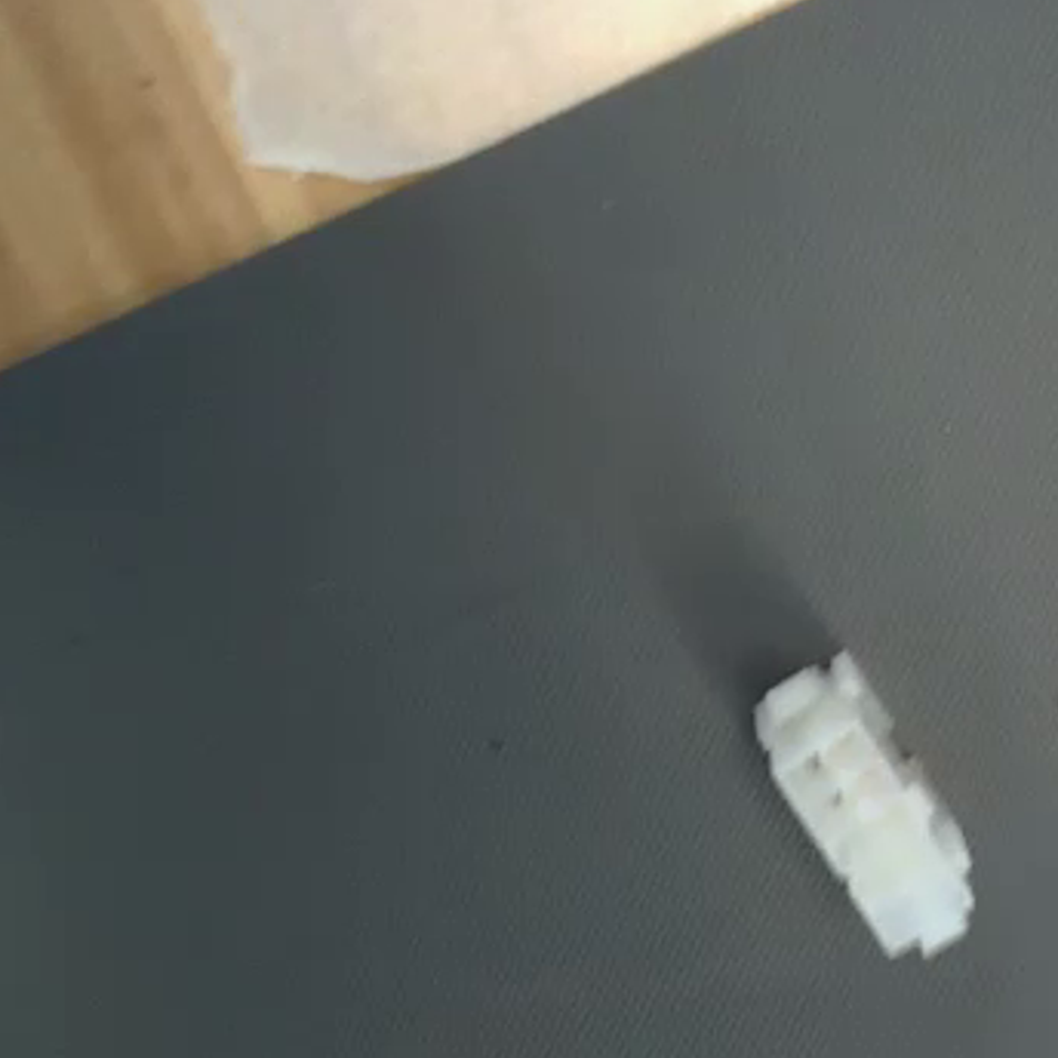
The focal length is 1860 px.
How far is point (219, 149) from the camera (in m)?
0.185
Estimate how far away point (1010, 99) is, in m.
0.185
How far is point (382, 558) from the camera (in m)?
0.195
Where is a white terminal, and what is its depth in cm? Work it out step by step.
Location: (862, 810)
Edges: (786, 677), (952, 943)
Size in pixels = √((952 − 786)² + (943 − 677)²) = 314 px
Actual size ≈ 3.2 cm
Depth = focal length × actual size / size in pixels = 1860 × 3.2 / 314 = 19.0 cm
